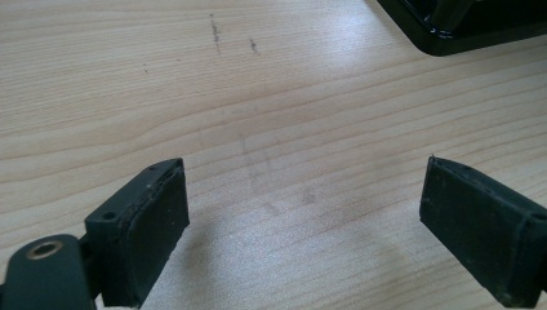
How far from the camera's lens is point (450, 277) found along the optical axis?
10.5cm

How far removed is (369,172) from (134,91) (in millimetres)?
127

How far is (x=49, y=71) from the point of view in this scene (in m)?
0.15

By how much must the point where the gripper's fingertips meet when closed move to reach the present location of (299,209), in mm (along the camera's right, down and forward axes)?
(1, 15, 4)

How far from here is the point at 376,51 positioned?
0.554 ft

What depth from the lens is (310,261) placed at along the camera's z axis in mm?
107

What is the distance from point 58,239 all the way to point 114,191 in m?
0.06

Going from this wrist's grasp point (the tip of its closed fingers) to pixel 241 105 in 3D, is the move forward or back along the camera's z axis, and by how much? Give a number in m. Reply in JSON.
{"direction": "forward", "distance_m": 0.032}

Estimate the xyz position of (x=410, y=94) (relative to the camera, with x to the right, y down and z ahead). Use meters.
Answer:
(0.074, -0.033, 0.151)

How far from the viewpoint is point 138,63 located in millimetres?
160

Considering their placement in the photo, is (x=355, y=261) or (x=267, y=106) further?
(x=267, y=106)

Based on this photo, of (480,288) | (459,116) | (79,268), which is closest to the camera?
(79,268)

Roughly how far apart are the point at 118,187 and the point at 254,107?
0.07 meters

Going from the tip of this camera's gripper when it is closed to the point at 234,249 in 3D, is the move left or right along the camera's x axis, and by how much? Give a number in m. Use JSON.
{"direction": "left", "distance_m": 0.025}

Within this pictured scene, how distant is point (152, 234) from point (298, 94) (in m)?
0.10

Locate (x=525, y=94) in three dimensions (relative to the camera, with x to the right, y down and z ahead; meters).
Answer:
(0.138, -0.033, 0.152)

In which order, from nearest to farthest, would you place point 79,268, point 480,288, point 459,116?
point 79,268 < point 480,288 < point 459,116

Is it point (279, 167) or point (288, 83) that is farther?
point (288, 83)

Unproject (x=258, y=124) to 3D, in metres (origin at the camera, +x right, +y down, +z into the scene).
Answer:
(-0.007, -0.015, 0.140)

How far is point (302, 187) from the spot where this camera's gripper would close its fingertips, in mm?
11

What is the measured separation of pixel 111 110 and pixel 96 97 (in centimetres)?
1.4

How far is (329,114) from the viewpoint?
0.470ft

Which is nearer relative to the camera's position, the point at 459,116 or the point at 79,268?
the point at 79,268

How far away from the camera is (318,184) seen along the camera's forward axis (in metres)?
0.12

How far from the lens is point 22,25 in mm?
175

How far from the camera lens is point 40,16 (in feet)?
0.59

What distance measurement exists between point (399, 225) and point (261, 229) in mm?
57
